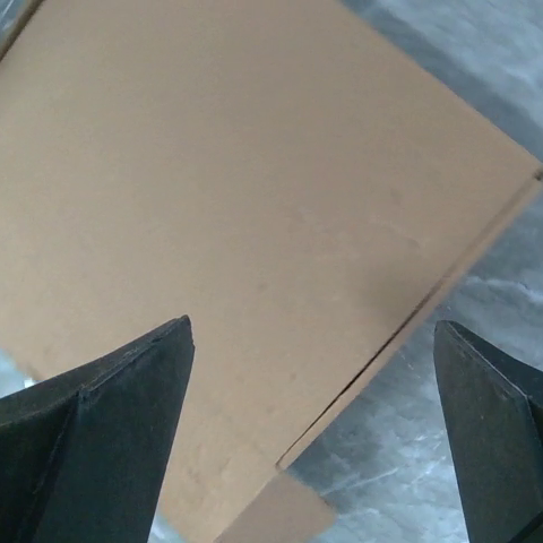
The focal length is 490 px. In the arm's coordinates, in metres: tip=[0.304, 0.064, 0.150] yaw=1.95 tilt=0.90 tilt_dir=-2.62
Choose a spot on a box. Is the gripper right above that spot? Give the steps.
Box: pixel (205, 161)
Spot straight below the gripper: (349, 312)
Gap right in the image ≈ -0.071 m
Gap up in the image ≈ 0.073 m
Image right, in the arm's axes = (cos(yaw), sin(yaw)) = (cos(1.95), sin(1.95)) = (-0.370, 0.929)
Image up, in the arm's axes = (-sin(yaw), cos(yaw)) = (-0.929, -0.370)
Move = gap right * image right + gap up * image up = -0.071 * (-0.370, 0.929) + 0.073 * (-0.929, -0.370) = (-0.042, -0.093) m
Target = tip + move = (0.304, 0.064) + (-0.042, -0.093) = (0.262, -0.029) m
Distance to move = sqrt((-0.042)^2 + (-0.093)^2) = 0.102 m
Lined up (within 0.02 m)? 0.102 >= 0.02, so no
